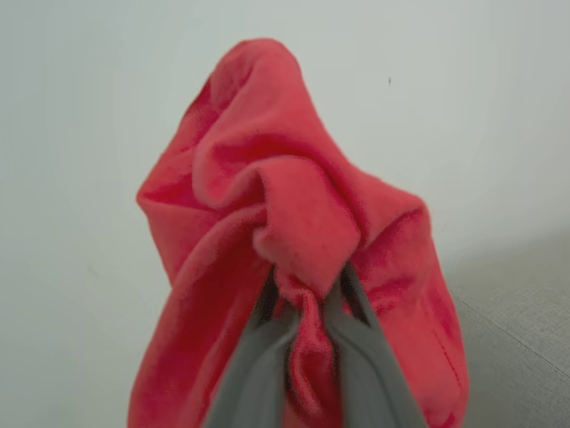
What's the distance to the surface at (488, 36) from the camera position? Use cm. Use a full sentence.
The estimated depth of the surface at (488, 36) from the camera is 62.7 cm.
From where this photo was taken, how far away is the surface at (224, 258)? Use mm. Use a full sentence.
The surface at (224, 258) has a depth from the camera of 91 mm.
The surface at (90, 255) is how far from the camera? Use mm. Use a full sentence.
The distance from the camera to the surface at (90, 255) is 491 mm.
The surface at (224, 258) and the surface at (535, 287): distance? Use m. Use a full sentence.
A straight line from the surface at (224, 258) to the surface at (535, 287) would be 0.589 m long.
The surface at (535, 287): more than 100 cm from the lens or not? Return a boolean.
false
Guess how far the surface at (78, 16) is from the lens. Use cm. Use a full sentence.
The distance from the camera to the surface at (78, 16) is 40.4 cm.
